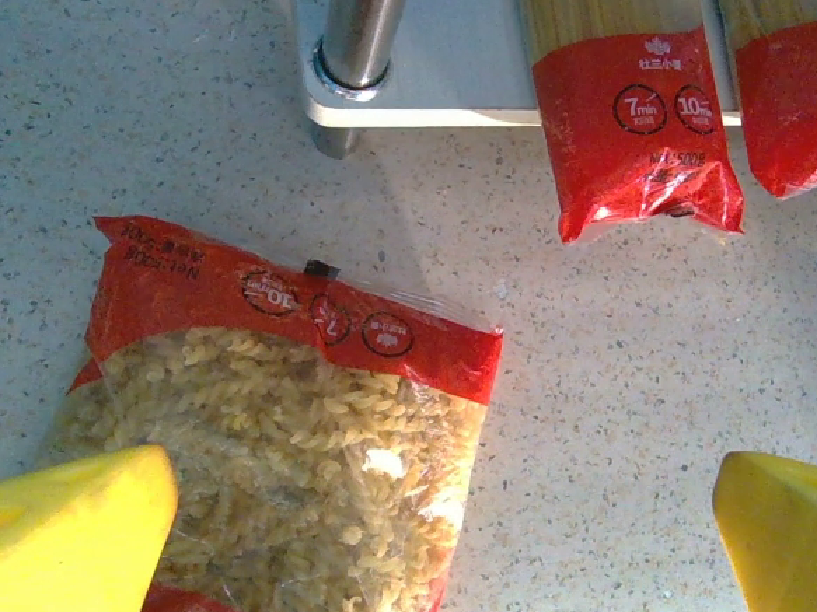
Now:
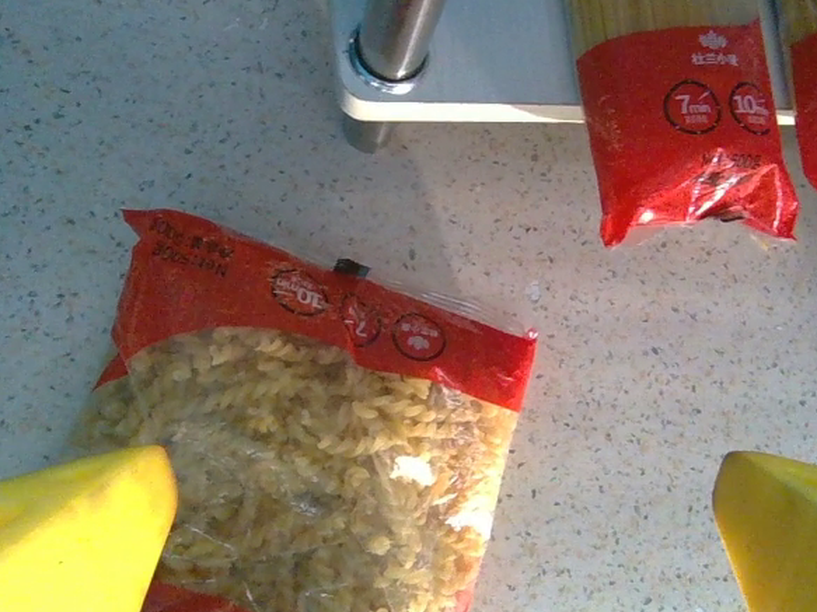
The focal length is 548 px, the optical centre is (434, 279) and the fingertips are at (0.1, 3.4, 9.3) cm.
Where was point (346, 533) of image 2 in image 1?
[320, 525]
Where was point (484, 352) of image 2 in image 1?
[451, 348]
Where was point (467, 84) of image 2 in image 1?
[428, 91]
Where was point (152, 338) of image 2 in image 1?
[125, 340]
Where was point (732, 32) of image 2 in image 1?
[676, 39]
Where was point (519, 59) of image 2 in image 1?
[477, 66]
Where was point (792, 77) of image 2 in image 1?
[737, 80]
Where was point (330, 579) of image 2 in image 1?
[304, 570]
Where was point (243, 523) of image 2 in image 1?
[218, 519]
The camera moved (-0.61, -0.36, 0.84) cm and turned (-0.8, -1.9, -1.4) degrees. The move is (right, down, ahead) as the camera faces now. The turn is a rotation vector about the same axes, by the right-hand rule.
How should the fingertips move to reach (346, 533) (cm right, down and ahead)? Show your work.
Match in image 1: (320, 525)
Lens distortion: small
Without the rotation = (320, 525) rotated by (0.8, 1.9, 1.4) degrees = (334, 512)
Parallax in y = 512 - 533 = -21 px
Pixels from centre = 512 - 279 = 233 px
Depth = (focal length * move down - pixels from centre * move ahead) / parallax = (548 * (-0.36) - 233 * 0.84) / (-21) = (-197.28 - 195.72) / (-21) = -393 / (-21) = 18.7 cm
Right of the camera = (x - centre x) * depth / focal length = (346 - 434) * 18.7 / 548 = -3.0 cm
Down from the camera = (y - centre y) * depth / focal length = (533 - 279) * 18.7 / 548 = 8.7 cm
From the fingertips = (right, down, depth) - fingertips = (-3.0, 8.7, 18.7) - (0.1, 3.4, 9.3) = (-3.1, 5.3, 9.4) cm
Is that point where the fingertips would close? no
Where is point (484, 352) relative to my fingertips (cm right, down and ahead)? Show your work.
Match in image 1: (451, 348)
Lens distortion: small
Without the rotation = (451, 348) rotated by (0.8, 1.9, 1.4) degrees = (468, 341)
Parallax in x = 468 - 484 = -16 px
Pixels from centre = 468 - 434 = 34 px
Depth = (focal length * move right - pixels from centre * move ahead) / parallax = (548 * (-0.61) - 34 * 0.84) / (-16) = (-334.28 - 28.56) / (-16) = -362.84 / (-16) = 22.7 cm
Right of the camera = (x - centre x) * depth / focal length = (484 - 434) * 22.7 / 548 = 2.1 cm
Down from the camera = (y - centre y) * depth / focal length = (352 - 279) * 22.7 / 548 = 3.0 cm
From the fingertips = (right, down, depth) - fingertips = (2.1, 3.0, 22.7) - (0.1, 3.4, 9.3) = (2.0, -0.4, 13.4) cm
Is that point where the fingertips would close? no
